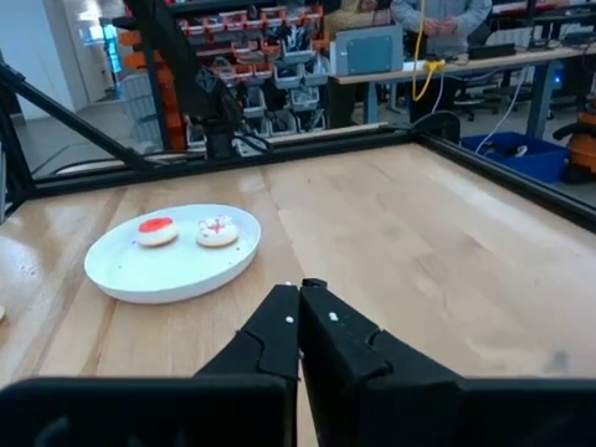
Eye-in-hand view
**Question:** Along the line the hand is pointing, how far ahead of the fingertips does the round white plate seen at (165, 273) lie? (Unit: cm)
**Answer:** 28.7 cm forward.

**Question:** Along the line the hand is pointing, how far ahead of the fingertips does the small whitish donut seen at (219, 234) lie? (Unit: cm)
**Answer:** 33.4 cm forward.

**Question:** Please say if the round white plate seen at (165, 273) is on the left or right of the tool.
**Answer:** Left, I think.

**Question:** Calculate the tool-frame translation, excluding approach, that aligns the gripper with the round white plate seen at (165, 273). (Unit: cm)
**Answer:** To center the round white plate seen at (165, 273) on the tool axis, the gripper moves 11.0 cm to the left and 14.4 cm down.

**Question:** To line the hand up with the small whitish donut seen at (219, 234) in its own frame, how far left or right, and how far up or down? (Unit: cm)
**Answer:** The gripper should go 5.6 cm to the left and 11.7 cm down.

